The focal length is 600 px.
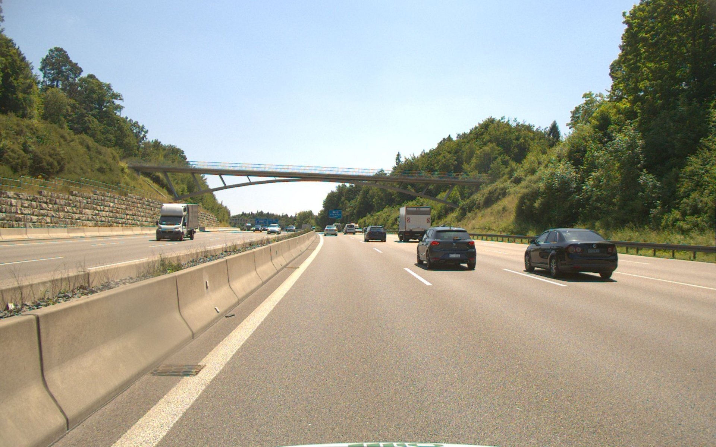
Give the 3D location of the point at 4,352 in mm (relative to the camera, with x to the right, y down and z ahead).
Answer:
(-2293, 811, 3845)

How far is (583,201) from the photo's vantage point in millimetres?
58077

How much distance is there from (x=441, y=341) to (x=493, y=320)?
216 centimetres

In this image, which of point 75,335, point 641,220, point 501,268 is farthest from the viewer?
point 641,220

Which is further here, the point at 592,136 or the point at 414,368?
the point at 592,136

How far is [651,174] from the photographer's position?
45602 mm

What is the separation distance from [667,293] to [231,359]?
10980 millimetres

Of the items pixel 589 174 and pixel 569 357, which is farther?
pixel 589 174

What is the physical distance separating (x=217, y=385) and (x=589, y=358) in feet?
13.9

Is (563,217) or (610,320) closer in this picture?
(610,320)

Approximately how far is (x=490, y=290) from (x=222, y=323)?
23.5 feet

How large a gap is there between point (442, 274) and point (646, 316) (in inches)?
355

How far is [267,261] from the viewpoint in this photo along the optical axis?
57.0ft

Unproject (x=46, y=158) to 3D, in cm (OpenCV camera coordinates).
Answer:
(-3368, -621, 6398)

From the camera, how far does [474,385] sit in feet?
18.8

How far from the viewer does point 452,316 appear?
10.1 m

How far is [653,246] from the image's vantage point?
35071 millimetres

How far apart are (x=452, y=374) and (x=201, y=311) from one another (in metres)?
4.05

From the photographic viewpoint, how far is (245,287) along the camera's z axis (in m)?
12.4

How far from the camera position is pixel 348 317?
9.95 m

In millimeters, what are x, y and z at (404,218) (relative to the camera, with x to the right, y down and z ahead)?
(3812, -153, 56077)

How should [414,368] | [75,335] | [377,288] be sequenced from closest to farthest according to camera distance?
[75,335], [414,368], [377,288]

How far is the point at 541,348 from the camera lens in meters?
7.62
